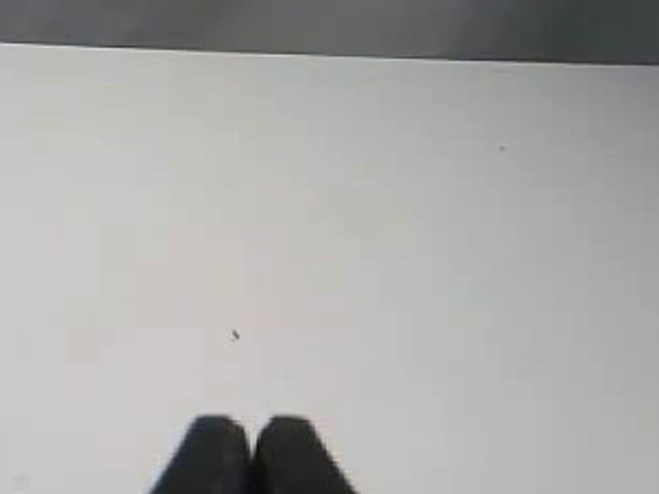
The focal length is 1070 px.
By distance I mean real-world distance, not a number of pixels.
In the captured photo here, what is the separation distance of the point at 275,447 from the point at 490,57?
0.900m

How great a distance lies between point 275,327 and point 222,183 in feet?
0.414

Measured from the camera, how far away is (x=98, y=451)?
1.240ft

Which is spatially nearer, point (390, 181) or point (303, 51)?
point (390, 181)

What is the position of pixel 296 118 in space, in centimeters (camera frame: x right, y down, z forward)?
(-1.9, -7.5, 62.8)

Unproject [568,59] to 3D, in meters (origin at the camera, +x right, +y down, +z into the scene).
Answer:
(0.211, -0.166, 0.978)

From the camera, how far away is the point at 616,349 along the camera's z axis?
462 mm

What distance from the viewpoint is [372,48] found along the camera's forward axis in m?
0.965

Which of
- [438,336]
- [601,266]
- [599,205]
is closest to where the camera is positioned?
[438,336]

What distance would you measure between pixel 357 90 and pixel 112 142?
0.167m

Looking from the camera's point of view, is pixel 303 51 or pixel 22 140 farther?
pixel 303 51

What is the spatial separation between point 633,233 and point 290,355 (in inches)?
8.10

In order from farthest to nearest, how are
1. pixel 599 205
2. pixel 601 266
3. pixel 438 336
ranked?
1. pixel 599 205
2. pixel 601 266
3. pixel 438 336

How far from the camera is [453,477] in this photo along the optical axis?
1.268ft

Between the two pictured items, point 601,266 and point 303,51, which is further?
point 303,51

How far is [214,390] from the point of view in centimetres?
41.3

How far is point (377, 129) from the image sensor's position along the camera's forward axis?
0.625 m

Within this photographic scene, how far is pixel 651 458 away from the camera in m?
0.406

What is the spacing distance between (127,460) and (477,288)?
18.9 cm

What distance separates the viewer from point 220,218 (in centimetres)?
52.4

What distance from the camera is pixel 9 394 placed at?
0.398 m

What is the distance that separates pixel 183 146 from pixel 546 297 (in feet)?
0.708

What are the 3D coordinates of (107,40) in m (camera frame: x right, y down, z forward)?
(-0.198, -0.184, 0.944)
